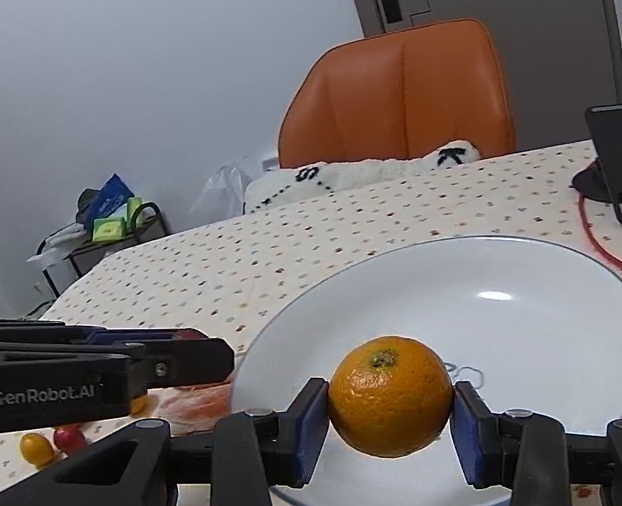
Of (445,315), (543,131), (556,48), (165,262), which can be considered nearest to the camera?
(445,315)

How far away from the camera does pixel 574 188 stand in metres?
0.415

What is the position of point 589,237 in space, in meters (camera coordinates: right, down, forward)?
(0.204, -0.013, 0.331)

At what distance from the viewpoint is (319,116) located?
94.7cm

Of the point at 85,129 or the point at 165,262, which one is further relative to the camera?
the point at 85,129

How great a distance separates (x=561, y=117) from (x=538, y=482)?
1855mm

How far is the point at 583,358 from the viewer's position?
215mm

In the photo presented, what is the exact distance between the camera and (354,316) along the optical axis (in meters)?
0.313

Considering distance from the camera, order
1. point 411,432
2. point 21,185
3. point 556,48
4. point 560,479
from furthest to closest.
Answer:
point 21,185 > point 556,48 > point 411,432 > point 560,479

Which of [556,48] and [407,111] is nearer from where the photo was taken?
[407,111]

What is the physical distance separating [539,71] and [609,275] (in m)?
1.619

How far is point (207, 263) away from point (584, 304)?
0.400 m

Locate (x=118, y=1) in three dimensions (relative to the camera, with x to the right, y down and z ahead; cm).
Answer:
(-80.8, -99.7, 173.7)

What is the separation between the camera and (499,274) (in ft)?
0.953

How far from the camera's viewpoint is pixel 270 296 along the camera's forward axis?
0.420m

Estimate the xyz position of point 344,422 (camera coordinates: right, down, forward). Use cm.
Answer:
(0.8, 4.3, 12.4)

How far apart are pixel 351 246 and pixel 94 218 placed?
6.003 feet

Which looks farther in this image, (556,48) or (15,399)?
(556,48)

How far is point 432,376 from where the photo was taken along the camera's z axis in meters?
0.122

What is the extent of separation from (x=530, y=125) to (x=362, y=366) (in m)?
1.785

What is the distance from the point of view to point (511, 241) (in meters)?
0.290

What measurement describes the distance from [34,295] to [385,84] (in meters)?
2.414

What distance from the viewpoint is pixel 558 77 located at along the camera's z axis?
1555 mm
